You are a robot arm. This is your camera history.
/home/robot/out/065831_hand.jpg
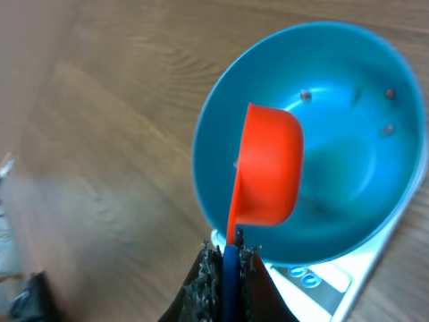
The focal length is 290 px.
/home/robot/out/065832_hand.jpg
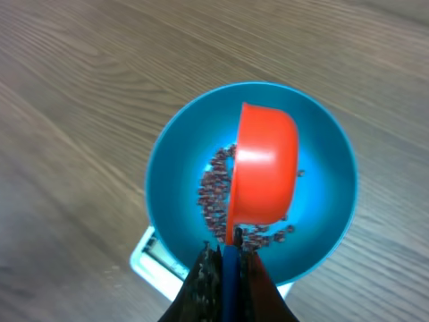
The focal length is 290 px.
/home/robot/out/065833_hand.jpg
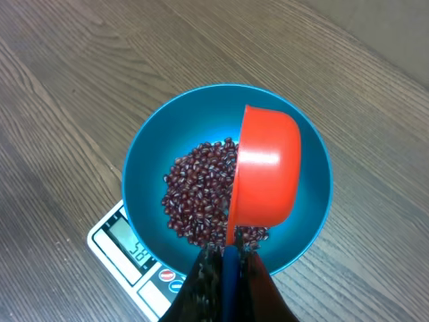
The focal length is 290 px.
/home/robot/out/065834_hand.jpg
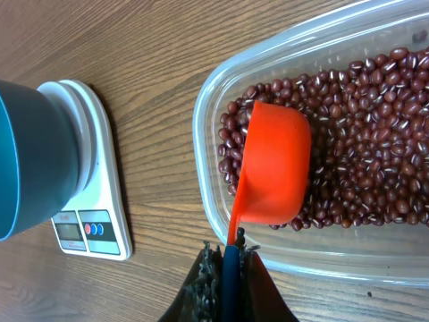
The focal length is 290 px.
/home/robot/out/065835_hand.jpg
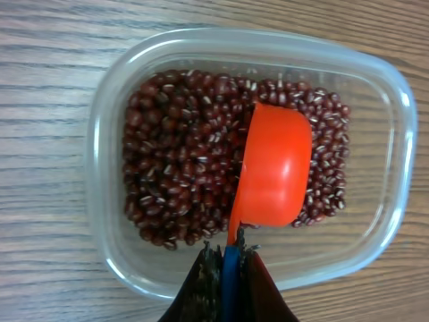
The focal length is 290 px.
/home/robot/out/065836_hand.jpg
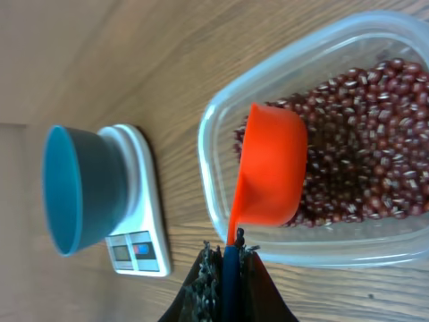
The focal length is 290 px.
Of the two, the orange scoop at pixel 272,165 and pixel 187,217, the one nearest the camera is the orange scoop at pixel 272,165.
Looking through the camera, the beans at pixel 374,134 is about 16.7 centimetres away.
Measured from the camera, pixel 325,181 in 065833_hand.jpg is 22.7 centimetres away.
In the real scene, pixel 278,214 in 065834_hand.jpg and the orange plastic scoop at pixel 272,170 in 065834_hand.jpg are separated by 2.2 centimetres, point to point.
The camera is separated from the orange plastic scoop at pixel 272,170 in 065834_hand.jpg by 13.0 centimetres.
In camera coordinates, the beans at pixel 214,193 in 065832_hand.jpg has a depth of 28.9 centimetres.
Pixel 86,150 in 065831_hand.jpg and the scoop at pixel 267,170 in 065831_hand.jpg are 53.1 centimetres apart.
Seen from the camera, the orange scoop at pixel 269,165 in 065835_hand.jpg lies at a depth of 12.9 centimetres.
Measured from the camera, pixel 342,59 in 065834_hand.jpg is 14.6 centimetres away.
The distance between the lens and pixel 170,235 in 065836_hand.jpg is 38.6 centimetres.
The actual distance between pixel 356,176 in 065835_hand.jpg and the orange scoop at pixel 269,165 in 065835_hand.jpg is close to 13.8 centimetres.
